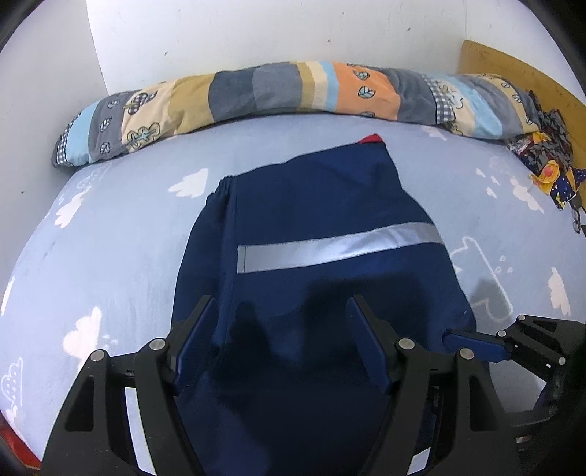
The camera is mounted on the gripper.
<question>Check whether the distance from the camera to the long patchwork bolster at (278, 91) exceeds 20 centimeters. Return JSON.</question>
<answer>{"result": true}</answer>
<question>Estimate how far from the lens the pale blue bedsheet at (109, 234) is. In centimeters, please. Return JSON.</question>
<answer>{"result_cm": 29.1}</answer>
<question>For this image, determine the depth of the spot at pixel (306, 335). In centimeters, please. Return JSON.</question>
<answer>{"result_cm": 14.0}</answer>
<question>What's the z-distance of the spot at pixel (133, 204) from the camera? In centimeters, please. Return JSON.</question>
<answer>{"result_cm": 33.6}</answer>
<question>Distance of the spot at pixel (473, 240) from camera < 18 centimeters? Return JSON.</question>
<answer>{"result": false}</answer>
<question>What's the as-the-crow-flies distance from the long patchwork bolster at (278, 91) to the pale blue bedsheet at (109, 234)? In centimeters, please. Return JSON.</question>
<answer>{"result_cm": 45.7}</answer>
